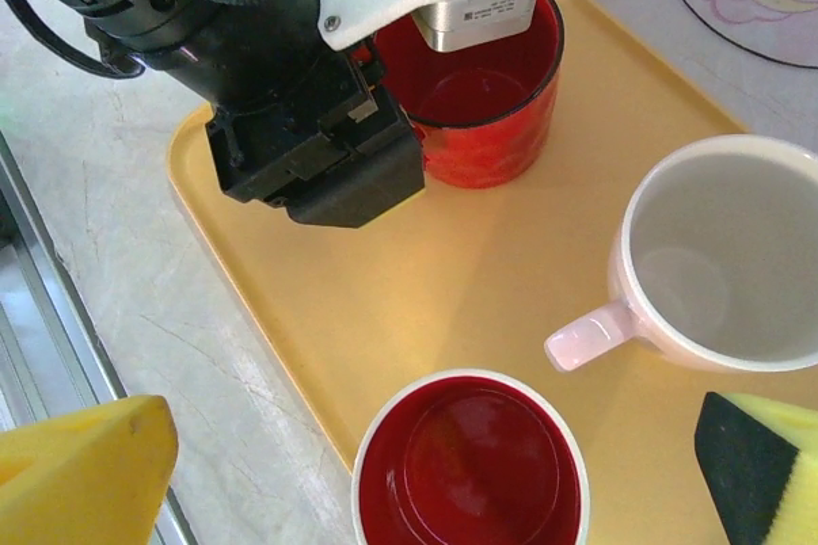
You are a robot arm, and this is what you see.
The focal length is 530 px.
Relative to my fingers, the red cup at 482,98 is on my right.
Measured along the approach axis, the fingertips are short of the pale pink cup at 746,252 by 13 cm.
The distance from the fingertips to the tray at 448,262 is 20 cm.
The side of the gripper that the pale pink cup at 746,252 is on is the right.
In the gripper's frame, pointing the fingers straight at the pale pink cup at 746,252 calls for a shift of 14 cm right and 4 cm down.
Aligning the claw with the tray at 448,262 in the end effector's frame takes 1 cm right and 8 cm down.
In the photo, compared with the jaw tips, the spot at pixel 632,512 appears lower.
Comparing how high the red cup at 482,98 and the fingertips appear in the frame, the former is higher.
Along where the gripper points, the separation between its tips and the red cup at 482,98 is 24 cm.
